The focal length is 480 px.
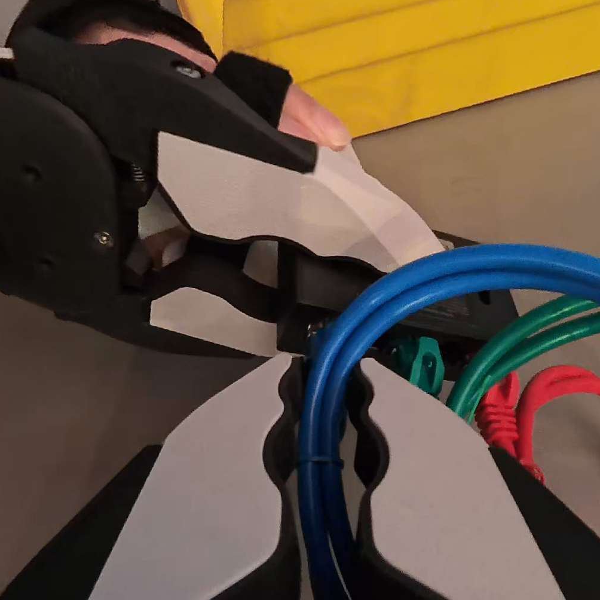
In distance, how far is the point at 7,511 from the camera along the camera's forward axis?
0.22 m

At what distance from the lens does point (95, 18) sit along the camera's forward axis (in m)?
0.17

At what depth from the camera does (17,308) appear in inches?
11.24

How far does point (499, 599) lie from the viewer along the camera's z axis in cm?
5.8

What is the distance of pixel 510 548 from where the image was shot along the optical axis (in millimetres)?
65

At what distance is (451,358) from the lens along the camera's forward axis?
0.519ft

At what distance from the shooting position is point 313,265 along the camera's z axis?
15.3cm

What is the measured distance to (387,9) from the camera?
267 millimetres

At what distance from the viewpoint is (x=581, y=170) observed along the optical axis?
0.30 m
